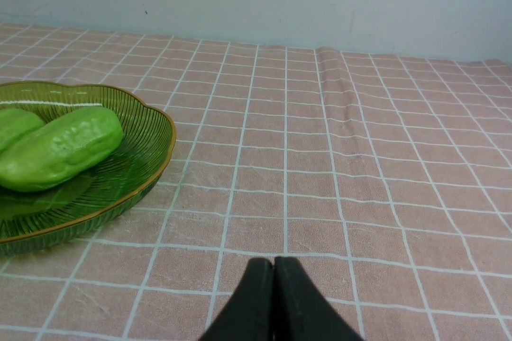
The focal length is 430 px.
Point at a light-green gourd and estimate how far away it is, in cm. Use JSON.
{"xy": [72, 143], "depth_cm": 35.6}
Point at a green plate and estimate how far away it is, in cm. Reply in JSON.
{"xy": [9, 223], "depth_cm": 32.9}
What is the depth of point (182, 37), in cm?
72.8
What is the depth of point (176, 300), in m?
0.284
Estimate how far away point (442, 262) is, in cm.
33.4
